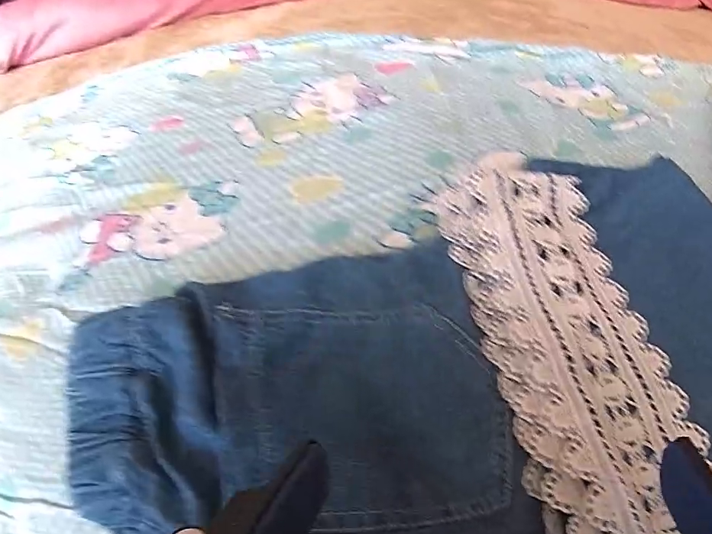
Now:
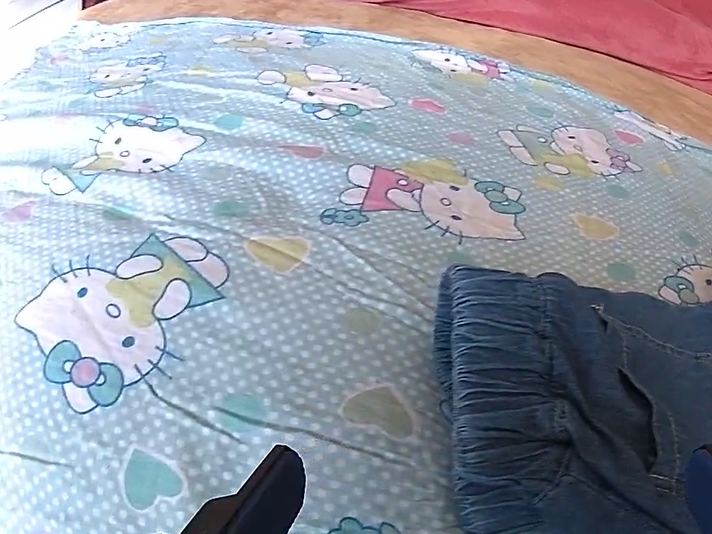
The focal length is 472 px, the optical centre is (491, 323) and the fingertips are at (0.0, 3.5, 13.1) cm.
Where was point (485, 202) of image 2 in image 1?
[197, 209]
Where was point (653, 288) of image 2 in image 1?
[372, 238]
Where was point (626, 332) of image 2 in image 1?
[268, 323]
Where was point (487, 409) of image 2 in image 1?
[80, 466]
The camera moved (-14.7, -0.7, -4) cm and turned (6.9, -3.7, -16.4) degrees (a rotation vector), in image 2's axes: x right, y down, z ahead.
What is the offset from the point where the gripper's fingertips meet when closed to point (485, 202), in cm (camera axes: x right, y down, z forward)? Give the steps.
Same point in image 1: (197, 209)
Lens distortion: too large to triangulate
Estimated depth ≈ 31.7 cm
Right of the camera ≈ -0.4 cm
Down from the camera ≈ -8.3 cm
Offset = (right, down, depth) - fingertips = (-0.4, -8.3, 31.7) - (0.0, 3.5, 13.1) = (-0.4, -11.8, 18.6) cm
Between the fingers? no
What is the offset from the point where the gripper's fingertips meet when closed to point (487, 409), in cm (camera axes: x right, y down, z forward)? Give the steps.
Same point in image 1: (80, 466)
Lens distortion: too large to triangulate
Estimated depth ≈ 16.0 cm
Right of the camera = (x - centre x) * depth / focal length = (487 - 491) * 16.0 / 472 = -0.1 cm
Down from the camera = (y - centre y) * depth / focal length = (409 - 323) * 16.0 / 472 = 2.9 cm
Offset = (right, down, depth) - fingertips = (-0.1, 2.9, 16.0) - (0.0, 3.5, 13.1) = (-0.1, -0.6, 2.9) cm
Between the fingers? no
